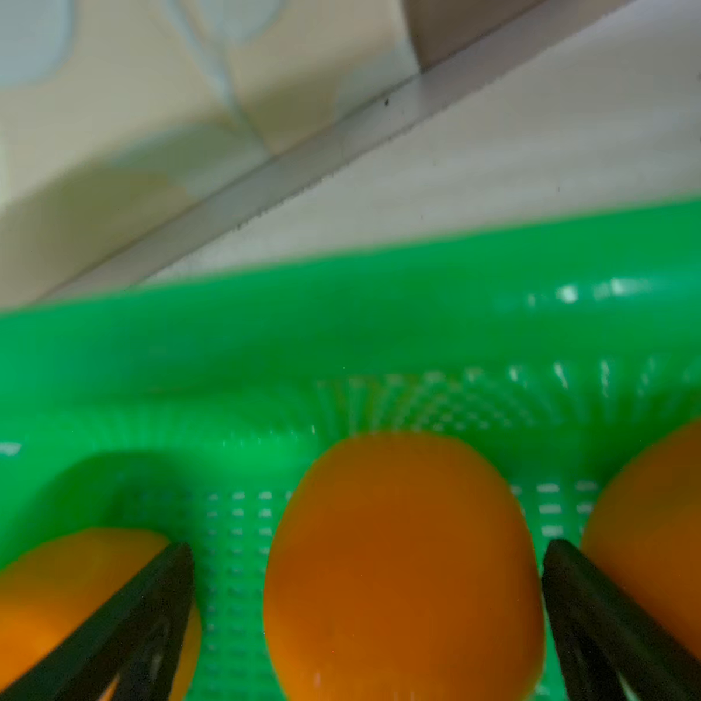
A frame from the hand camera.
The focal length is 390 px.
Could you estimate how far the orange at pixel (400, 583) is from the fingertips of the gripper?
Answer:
roughly 1.2 cm
